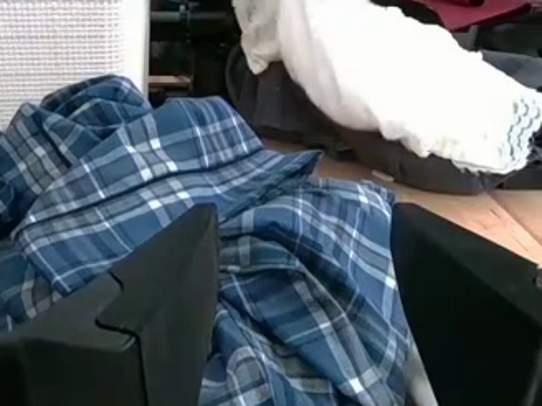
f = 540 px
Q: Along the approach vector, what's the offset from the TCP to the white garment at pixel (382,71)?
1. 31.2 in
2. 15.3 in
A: 2
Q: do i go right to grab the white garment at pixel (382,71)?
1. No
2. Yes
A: 2
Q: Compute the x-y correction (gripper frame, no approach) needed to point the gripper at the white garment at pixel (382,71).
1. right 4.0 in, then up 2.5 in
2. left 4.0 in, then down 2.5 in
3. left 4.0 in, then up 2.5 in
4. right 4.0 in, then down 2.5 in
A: 4
